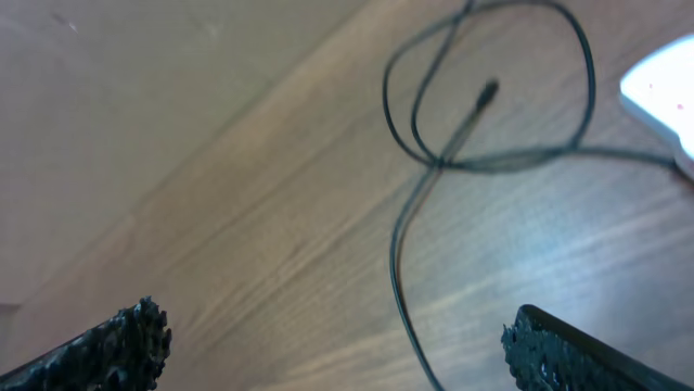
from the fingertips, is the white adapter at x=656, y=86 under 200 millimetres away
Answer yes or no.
no
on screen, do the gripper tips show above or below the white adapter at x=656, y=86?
below
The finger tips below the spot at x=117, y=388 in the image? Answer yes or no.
no
